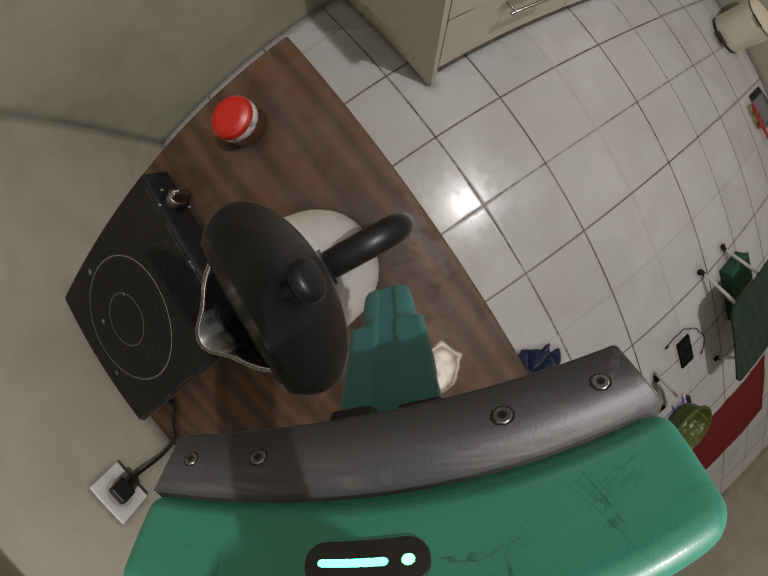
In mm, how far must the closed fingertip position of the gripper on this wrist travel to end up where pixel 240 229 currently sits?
84

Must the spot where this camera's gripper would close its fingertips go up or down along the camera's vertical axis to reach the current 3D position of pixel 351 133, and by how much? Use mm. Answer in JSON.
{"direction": "up", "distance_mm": 211}

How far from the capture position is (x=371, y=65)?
3.405ft

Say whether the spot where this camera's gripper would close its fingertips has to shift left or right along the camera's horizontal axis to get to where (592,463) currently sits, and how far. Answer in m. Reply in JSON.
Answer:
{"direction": "right", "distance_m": 0.028}

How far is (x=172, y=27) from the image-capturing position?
0.639 metres

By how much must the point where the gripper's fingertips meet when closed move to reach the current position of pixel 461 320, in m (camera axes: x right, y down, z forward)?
(0.103, 0.036, 0.291)

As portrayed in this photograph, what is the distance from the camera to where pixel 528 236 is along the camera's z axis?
113.3 centimetres

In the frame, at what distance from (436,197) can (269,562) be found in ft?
3.834

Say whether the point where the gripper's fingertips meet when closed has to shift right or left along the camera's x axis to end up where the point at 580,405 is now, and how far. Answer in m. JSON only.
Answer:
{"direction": "right", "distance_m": 0.032}

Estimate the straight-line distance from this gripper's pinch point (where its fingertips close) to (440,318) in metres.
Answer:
0.303

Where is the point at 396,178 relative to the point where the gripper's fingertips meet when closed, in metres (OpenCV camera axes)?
(0.013, -0.149, 0.258)

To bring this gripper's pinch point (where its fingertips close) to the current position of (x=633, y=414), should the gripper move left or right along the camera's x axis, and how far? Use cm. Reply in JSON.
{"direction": "right", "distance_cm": 4.0}

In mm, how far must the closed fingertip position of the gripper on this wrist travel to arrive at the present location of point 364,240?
98

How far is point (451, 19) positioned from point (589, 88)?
776mm

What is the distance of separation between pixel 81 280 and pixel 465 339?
65.1cm

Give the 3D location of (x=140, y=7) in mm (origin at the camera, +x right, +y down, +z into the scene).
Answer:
(-662, -763, 485)

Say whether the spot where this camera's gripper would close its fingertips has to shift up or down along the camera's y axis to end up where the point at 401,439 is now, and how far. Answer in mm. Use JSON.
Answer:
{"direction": "down", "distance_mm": 20}

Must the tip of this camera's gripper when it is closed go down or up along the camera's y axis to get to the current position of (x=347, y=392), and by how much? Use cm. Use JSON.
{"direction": "down", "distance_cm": 2.2}

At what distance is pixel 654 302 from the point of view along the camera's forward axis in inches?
44.90

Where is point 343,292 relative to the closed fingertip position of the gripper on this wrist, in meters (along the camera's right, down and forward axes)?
(-0.037, -0.005, 0.118)
